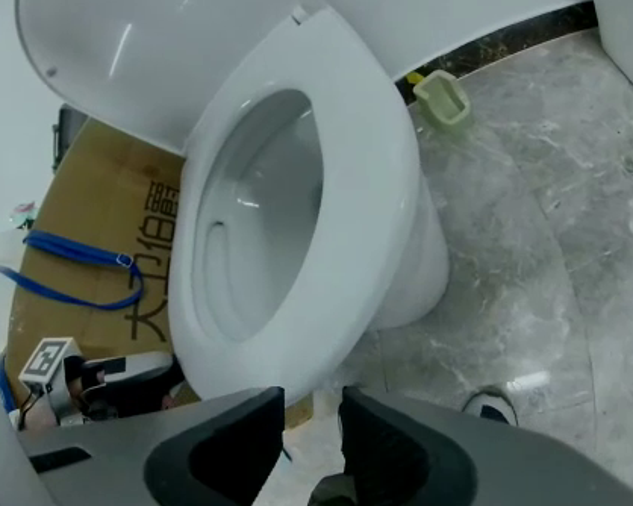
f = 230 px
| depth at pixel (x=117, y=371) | 16.6 centimeters. |
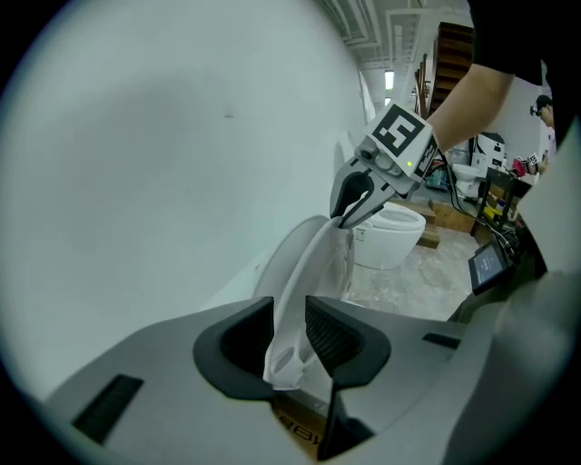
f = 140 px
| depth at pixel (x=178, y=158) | 22.1 centimeters. |
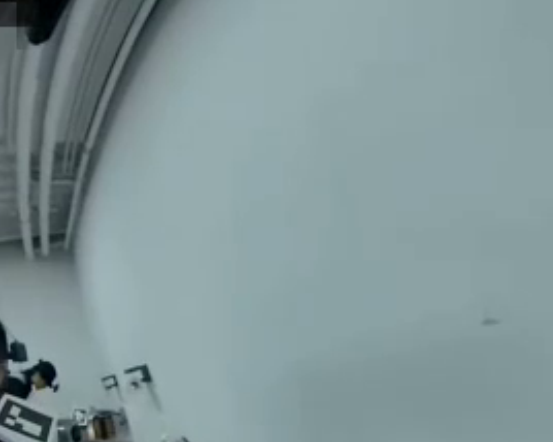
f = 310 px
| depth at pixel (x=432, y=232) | 43.5 centimeters. |
